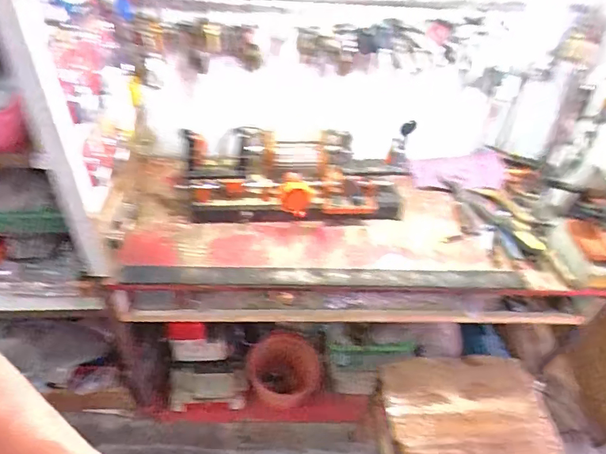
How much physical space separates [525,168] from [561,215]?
24.0 centimetres

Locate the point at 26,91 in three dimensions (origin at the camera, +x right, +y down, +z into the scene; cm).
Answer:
(-38.3, -18.8, 61.1)

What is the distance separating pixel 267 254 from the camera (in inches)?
36.39

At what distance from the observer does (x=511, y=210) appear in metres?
1.11

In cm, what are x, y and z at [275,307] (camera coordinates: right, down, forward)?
(-6.1, 18.1, 101.7)

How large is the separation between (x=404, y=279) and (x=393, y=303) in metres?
0.12

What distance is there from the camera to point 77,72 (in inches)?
25.01

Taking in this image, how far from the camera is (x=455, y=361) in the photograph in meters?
1.10

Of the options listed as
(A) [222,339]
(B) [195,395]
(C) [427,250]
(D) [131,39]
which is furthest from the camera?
(B) [195,395]

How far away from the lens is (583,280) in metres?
0.96

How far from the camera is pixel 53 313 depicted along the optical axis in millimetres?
922

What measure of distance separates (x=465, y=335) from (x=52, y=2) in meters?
1.37

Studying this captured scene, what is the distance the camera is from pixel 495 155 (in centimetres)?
125.1

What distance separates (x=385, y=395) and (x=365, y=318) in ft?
0.56

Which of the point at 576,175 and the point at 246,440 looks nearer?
the point at 576,175

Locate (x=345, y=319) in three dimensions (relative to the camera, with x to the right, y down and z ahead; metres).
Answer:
(0.094, 0.206, 1.017)

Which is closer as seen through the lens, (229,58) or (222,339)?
(229,58)

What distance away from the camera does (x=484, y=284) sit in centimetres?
93.9

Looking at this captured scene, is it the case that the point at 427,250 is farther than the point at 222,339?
No

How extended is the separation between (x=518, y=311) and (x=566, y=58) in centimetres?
61.0

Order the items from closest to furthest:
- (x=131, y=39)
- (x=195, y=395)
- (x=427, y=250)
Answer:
(x=131, y=39) < (x=427, y=250) < (x=195, y=395)

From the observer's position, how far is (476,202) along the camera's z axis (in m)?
1.11

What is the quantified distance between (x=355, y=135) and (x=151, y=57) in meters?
0.55
